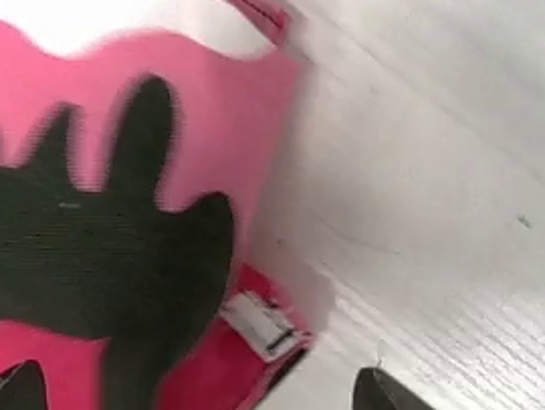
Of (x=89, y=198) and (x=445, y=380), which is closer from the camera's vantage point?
(x=89, y=198)

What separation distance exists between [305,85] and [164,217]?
0.048m

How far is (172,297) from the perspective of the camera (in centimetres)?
17.2

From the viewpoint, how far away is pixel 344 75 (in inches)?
7.32

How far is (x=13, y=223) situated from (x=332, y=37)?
8.3 cm

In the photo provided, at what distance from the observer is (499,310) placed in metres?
0.188

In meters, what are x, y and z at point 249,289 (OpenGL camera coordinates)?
(-0.006, -0.021, -0.189)

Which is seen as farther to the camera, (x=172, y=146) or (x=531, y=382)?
(x=531, y=382)

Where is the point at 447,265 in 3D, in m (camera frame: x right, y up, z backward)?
(0.041, -0.015, -0.189)

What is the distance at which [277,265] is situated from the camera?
20.1cm

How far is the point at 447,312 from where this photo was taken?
19.1 centimetres

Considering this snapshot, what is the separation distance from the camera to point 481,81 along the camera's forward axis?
7.02 inches

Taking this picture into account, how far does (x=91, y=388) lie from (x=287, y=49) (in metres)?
0.090

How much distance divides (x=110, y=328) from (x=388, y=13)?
0.093 m

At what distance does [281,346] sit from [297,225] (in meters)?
0.032

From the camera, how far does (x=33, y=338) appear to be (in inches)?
6.99

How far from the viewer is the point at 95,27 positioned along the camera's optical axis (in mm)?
160

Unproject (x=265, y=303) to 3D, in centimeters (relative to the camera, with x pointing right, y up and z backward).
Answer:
(-0.2, -2.4, -18.7)

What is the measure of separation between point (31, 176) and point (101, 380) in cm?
4.8

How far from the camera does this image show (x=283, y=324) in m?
0.184

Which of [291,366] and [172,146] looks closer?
[172,146]
